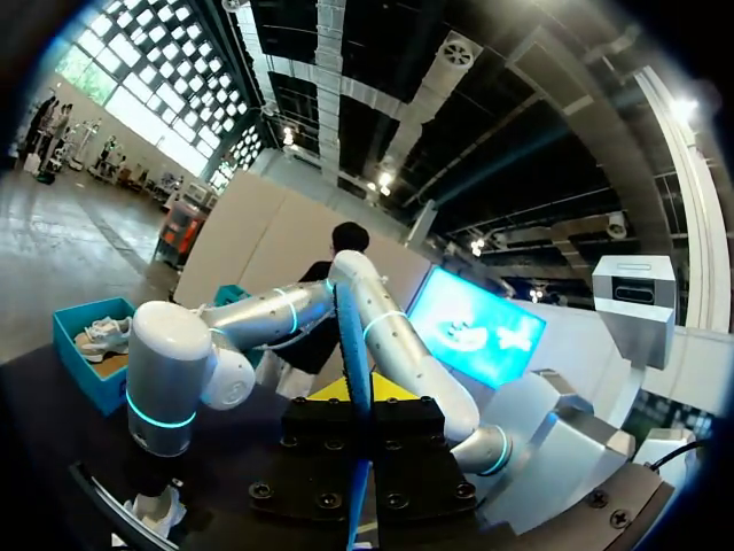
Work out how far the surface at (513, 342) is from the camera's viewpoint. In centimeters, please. around 153.2 cm
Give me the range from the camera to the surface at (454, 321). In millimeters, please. around 1773 mm
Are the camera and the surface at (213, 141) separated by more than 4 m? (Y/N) Y
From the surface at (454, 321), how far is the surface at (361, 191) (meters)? around 6.737 m
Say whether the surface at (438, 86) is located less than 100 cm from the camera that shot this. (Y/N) N
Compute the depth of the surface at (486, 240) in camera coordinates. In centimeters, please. around 658.0 cm
